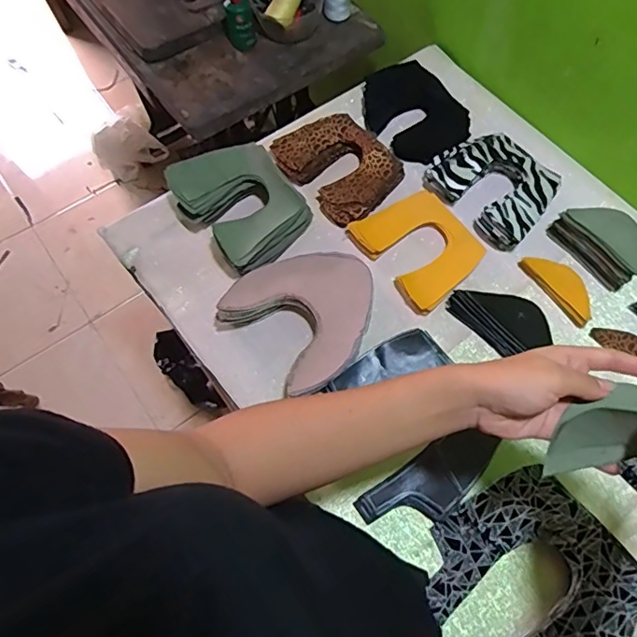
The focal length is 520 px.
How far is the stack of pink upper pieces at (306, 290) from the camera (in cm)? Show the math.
Endpoints: (215, 322), (369, 322)
Real size ≈ 18.7 cm
Size in pixels = 369 - 215 = 154 px
Depth = focal length · real size / size in pixels = 520 · 18.7 / 154 = 63.1 cm
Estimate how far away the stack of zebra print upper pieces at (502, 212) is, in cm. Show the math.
Endpoints: (434, 157), (528, 233)
Real size ≈ 16.6 cm
Size in pixels = √((528 - 434)² + (233 - 157)²) = 121 px
Depth = focal length · real size / size in pixels = 520 · 16.6 / 121 = 71.3 cm
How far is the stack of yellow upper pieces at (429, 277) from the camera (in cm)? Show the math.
Endpoints: (352, 222), (431, 311)
Real size ≈ 15.6 cm
Size in pixels = √((431 - 352)² + (311 - 222)²) = 119 px
Depth = focal length · real size / size in pixels = 520 · 15.6 / 119 = 68.2 cm
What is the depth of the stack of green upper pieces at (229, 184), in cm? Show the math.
Endpoints: (196, 156), (278, 257)
Real size ≈ 17.4 cm
Size in pixels = √((278 - 196)² + (257 - 156)²) = 130 px
Depth = focal length · real size / size in pixels = 520 · 17.4 / 130 = 69.6 cm
